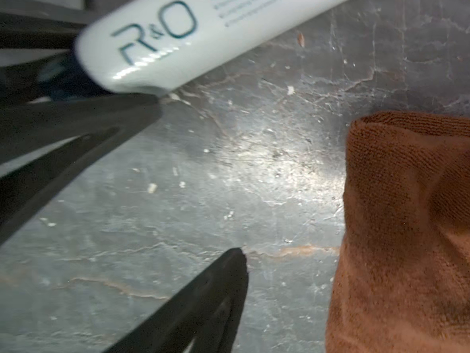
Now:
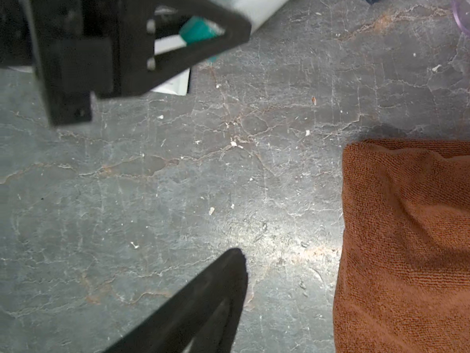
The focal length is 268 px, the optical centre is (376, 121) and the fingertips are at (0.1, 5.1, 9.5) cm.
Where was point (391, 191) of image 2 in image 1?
[423, 204]
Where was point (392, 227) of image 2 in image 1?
[422, 262]
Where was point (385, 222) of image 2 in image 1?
[412, 257]
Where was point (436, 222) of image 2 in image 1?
out of view
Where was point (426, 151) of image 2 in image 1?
out of view
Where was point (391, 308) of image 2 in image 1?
out of view
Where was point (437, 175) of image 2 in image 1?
out of view
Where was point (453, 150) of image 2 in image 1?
out of view
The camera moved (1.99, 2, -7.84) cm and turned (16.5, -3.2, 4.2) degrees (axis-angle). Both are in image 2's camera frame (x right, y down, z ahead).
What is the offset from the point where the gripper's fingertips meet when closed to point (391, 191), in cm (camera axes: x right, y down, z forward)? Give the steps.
In image 1: (423, 204)
Lens distortion: small
Corrected for the turn = (423, 204) rotated by (-16.5, 3.2, -4.2) degrees = (457, 296)
Parallax in y = 296 − 191 = 105 px
Pixels from centre = 296 − 121 = 175 px
Depth = (focal length × move down − pixels from centre × move ahead) / parallax = (268 × 2 − 175 × (-7.84)) / 105 = (536 − (-1372)) / 105 = 1908 / 105 = 18.2 cm
Right of the camera ≈ 1.1 cm
Down from the camera ≈ 4.4 cm
From the fingertips = (right, down, depth) − fingertips = (1.1, 4.4, 18.2) − (0.1, 5.1, 9.5) = (1.0, -0.7, 8.7) cm
If I closed now, would that point be between the fingertips? no
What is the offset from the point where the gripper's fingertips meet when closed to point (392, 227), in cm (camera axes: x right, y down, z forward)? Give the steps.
In image 1: (422, 262)
Lens distortion: small
Corrected for the turn = (422, 262) rotated by (-16.5, 3.2, -4.2) degrees = (467, 379)
Parallax in y = 379 − 227 = 152 px
Pixels from centre = 379 − 121 = 258 px
Depth = (focal length × move down − pixels from centre × move ahead) / parallax = (268 × 2 − 258 × (-7.84)) / 152 = (536 − (-2022.72)) / 152 = 2558.72 / 152 = 16.8 cm
Right of the camera ≈ 1.0 cm
Down from the camera ≈ 6.2 cm
From the fingertips = (right, down, depth) − fingertips = (1.0, 6.2, 16.8) − (0.1, 5.1, 9.5) = (0.9, 1.1, 7.3) cm
If I closed now, would that point be between the fingertips? no
